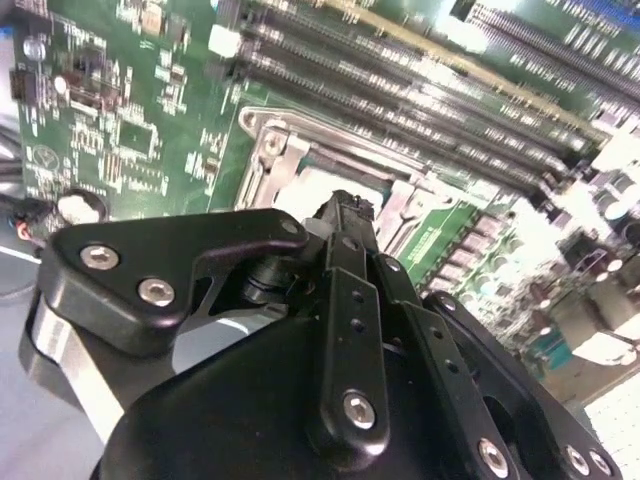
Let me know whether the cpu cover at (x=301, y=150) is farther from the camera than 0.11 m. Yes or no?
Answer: Yes.
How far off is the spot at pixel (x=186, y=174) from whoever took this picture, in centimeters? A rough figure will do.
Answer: 18
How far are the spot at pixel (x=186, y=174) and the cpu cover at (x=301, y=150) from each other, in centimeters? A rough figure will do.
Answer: 6
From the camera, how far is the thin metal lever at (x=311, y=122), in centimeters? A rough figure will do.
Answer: 16
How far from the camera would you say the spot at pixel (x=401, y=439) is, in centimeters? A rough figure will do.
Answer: 7
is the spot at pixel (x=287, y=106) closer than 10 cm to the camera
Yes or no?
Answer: No.
